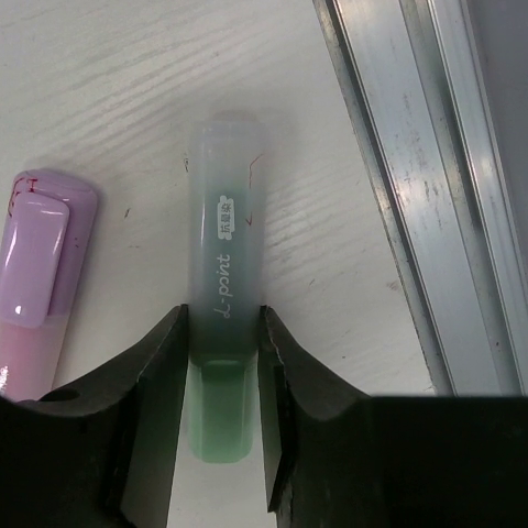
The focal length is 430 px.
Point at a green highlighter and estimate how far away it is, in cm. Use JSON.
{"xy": [226, 147], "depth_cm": 12.7}
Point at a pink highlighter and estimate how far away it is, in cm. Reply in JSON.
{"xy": [52, 206], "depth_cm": 12.2}
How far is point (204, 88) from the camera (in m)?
0.127
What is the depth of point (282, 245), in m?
0.145
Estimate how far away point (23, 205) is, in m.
0.120
